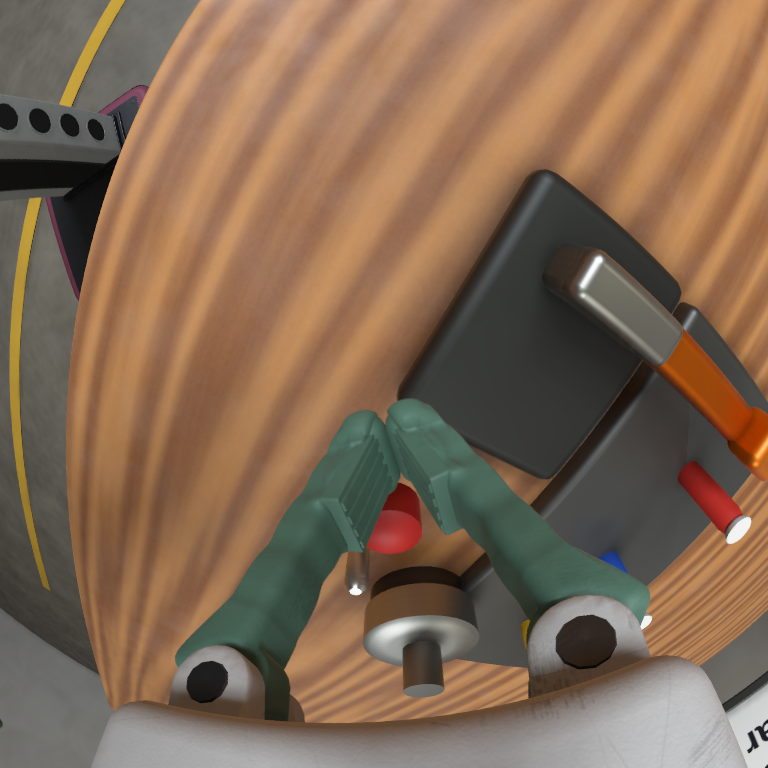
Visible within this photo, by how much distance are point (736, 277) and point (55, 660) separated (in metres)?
5.166

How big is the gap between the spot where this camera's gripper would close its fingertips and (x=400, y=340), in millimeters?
130

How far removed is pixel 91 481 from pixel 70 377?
120 millimetres

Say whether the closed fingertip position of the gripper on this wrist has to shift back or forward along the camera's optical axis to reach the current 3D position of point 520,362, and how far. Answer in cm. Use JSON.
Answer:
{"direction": "forward", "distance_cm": 9.4}

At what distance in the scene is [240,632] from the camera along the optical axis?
0.064 meters

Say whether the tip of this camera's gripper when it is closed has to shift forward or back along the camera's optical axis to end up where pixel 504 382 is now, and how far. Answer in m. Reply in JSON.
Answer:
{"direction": "forward", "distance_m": 0.099}

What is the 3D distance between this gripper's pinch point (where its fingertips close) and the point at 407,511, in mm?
33

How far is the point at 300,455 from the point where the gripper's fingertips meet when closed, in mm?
177

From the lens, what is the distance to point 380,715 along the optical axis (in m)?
0.542

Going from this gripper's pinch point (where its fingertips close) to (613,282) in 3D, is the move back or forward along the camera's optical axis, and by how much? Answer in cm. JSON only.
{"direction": "forward", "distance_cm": 2.3}

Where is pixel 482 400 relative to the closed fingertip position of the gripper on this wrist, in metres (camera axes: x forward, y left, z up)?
(0.104, -0.059, 0.009)

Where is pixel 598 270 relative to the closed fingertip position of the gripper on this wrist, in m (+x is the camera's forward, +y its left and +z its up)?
(0.022, -0.096, 0.072)

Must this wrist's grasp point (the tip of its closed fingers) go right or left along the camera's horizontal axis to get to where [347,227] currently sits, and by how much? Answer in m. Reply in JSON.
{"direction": "left", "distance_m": 0.026}

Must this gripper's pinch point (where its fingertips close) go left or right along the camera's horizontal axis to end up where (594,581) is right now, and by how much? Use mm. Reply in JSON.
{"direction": "right", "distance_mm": 32}

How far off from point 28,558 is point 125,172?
2909mm

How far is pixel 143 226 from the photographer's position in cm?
22.1

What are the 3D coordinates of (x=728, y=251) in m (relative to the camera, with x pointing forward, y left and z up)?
(0.216, -0.281, 0.108)

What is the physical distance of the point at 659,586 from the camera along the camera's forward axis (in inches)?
15.12

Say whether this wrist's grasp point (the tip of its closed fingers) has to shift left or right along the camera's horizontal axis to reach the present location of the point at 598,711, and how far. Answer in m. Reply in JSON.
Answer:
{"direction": "right", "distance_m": 0.019}

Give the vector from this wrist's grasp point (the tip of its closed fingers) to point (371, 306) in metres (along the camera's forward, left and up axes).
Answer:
(0.112, 0.011, 0.069)
